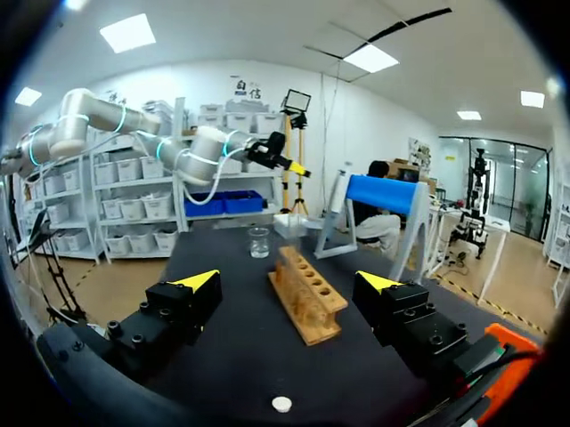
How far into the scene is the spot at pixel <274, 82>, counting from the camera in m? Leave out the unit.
2.29
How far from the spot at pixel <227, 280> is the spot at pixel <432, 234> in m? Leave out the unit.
1.85
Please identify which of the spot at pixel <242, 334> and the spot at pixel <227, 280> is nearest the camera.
spot at pixel <242, 334>
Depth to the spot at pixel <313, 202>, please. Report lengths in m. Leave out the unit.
2.90
